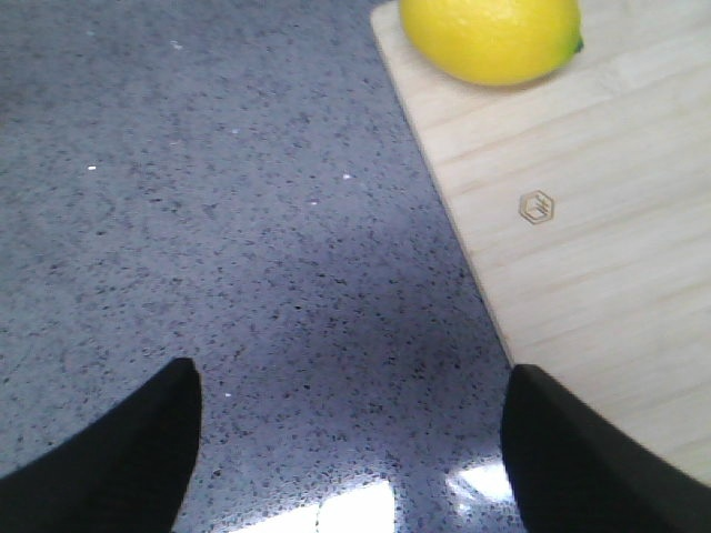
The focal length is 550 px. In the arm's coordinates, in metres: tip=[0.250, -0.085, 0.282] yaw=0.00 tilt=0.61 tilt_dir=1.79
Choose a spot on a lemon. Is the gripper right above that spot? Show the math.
Lemon: pixel (484, 41)
Going straight down, the gripper lands at: (391, 387)
Error right in the picture ≈ 0.042 m
Error up in the picture ≈ 0.151 m
Picture right, in the arm's axes = (cos(yaw), sin(yaw)) = (cos(0.00), sin(0.00)) = (1.000, 0.000)
Picture up, in the arm's axes = (-sin(yaw), cos(yaw)) = (0.000, 1.000)
Move = error right × picture right + error up × picture up = 0.042 × (1.000, 0.000) + 0.151 × (0.000, 1.000) = (0.042, 0.151) m
Goal = tip + move = (0.250, -0.085) + (0.042, 0.151) = (0.292, 0.066) m
Length of the move = √(0.042² + 0.151²) = 0.157 m
Lined up (within 0.02 m)? 0.157 ≥ 0.02, so no
